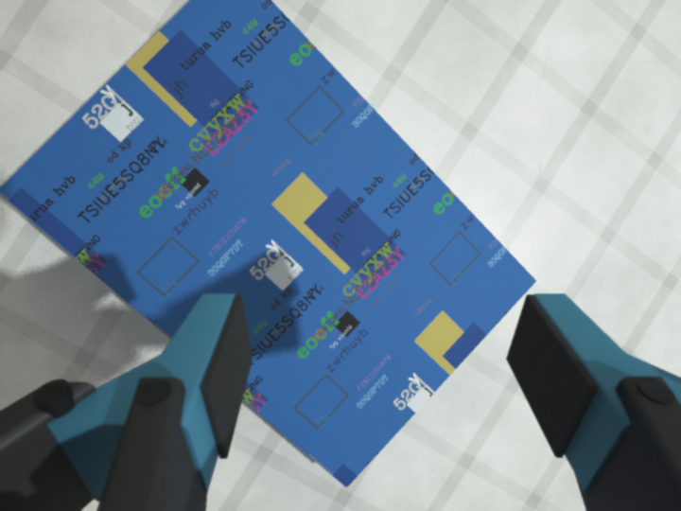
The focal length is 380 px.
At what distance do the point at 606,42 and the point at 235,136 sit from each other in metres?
0.22

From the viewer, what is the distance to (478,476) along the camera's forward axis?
22.6 cm

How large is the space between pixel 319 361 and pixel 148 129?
0.421 ft

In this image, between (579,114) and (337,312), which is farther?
(579,114)

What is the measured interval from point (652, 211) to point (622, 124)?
55 mm

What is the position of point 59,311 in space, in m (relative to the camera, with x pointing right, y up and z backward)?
(-0.140, -0.028, -0.190)

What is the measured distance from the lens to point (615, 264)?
228mm

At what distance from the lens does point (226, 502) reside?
0.21 m

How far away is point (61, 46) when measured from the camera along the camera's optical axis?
0.598ft

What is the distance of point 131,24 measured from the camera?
0.19 metres

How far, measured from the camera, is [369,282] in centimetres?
18.2

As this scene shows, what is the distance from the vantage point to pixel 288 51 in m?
0.17

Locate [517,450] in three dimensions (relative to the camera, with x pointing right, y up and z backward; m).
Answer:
(0.106, -0.117, -0.228)

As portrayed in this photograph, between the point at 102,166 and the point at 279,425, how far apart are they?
140 millimetres

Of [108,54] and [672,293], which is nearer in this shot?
[108,54]

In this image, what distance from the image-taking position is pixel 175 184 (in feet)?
0.55

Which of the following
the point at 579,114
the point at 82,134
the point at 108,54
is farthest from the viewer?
the point at 579,114

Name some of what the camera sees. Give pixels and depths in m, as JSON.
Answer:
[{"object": "book", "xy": [275, 224], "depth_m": 0.174}]
